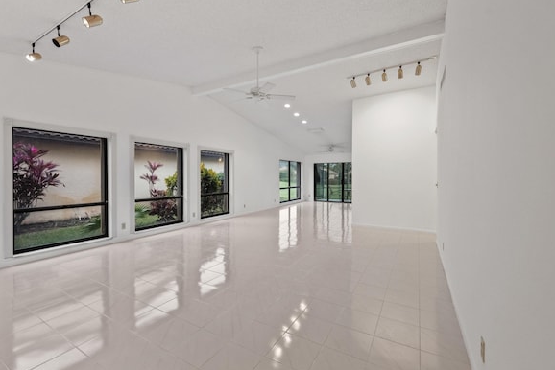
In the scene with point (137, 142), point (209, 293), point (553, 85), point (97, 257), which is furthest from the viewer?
point (137, 142)

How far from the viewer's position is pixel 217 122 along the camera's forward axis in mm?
7746

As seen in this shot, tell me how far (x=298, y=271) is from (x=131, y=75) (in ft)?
17.0

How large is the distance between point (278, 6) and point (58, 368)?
417 centimetres

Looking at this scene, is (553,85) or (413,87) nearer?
(553,85)

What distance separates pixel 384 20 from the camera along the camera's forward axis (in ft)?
11.8

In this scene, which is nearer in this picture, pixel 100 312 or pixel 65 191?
pixel 100 312

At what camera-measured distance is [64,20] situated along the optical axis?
10.6 ft

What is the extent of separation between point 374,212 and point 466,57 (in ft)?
16.4

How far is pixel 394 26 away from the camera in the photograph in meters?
3.76

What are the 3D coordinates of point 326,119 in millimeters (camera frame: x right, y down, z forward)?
(1662, -2226, 8599)

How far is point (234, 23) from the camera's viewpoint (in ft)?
11.8

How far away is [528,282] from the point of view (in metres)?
1.02

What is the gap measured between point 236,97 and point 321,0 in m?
4.39

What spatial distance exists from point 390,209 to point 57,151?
7202 millimetres

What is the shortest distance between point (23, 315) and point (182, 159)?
4696 mm

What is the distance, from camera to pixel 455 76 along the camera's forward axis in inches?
106

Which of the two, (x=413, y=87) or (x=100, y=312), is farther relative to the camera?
(x=413, y=87)

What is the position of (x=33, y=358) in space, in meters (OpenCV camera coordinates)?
(-1.85, 1.32, 1.96)

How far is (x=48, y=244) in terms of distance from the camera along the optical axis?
446 cm

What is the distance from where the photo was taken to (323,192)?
13.8 metres

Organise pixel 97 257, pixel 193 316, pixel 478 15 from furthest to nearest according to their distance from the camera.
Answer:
pixel 97 257 > pixel 193 316 > pixel 478 15

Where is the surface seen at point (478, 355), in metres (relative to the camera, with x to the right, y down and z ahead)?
(1.32, 1.11, 1.73)
